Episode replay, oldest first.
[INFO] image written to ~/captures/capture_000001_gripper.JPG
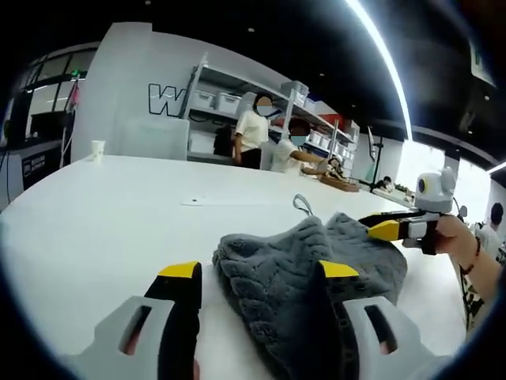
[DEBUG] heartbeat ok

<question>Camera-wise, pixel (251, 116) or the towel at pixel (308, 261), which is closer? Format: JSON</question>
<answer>{"result": "towel at pixel (308, 261)"}</answer>
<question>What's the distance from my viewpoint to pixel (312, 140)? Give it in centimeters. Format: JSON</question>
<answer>{"result_cm": 306.4}</answer>
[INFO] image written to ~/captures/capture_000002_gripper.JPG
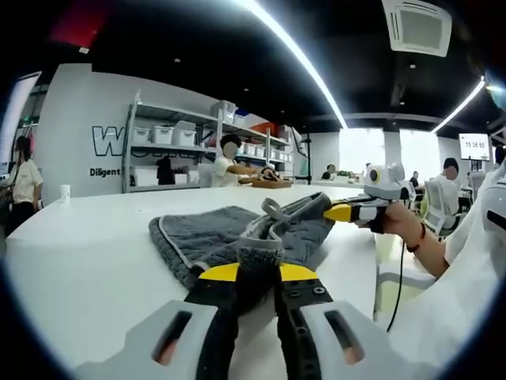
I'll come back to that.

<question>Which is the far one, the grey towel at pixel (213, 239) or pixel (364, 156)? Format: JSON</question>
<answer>{"result": "pixel (364, 156)"}</answer>
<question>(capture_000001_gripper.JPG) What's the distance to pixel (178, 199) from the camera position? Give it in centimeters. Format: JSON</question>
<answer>{"result_cm": 33.0}</answer>
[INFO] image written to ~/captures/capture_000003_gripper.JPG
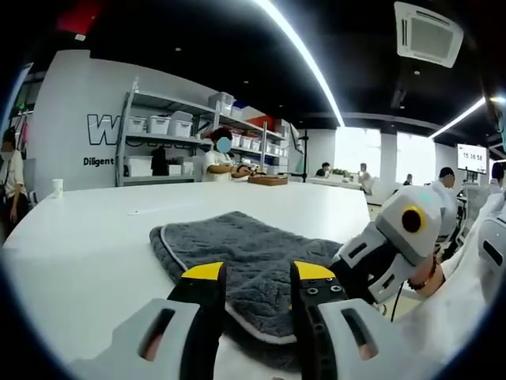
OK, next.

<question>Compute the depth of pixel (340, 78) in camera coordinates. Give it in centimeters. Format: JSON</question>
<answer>{"result_cm": 250.2}</answer>
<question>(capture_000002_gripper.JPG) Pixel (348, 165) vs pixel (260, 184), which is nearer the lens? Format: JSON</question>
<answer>{"result": "pixel (260, 184)"}</answer>
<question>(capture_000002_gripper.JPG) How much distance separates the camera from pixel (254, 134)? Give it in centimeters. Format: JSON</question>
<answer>{"result_cm": 372.3}</answer>
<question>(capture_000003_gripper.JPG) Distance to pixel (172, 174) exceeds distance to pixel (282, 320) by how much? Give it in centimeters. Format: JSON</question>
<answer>{"result_cm": 224.4}</answer>
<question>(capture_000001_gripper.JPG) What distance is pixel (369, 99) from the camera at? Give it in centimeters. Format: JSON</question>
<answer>{"result_cm": 282.6}</answer>
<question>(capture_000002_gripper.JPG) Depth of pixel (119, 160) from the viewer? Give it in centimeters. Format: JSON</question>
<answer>{"result_cm": 191.6}</answer>
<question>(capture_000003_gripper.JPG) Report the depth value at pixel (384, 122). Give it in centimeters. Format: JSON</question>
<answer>{"result_cm": 393.0}</answer>
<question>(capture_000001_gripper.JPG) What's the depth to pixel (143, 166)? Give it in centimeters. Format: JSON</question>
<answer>{"result_cm": 55.1}</answer>
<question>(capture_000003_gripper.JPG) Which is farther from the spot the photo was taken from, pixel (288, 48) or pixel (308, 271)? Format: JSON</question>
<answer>{"result": "pixel (288, 48)"}</answer>
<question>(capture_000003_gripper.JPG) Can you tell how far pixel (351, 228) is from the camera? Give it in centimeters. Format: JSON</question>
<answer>{"result_cm": 40.6}</answer>
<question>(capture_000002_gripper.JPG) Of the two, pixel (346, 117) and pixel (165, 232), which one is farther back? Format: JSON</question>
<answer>{"result": "pixel (346, 117)"}</answer>
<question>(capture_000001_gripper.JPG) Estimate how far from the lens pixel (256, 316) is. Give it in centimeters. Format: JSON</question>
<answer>{"result_cm": 7.9}</answer>
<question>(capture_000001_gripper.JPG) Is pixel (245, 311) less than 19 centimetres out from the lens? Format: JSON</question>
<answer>{"result": true}</answer>
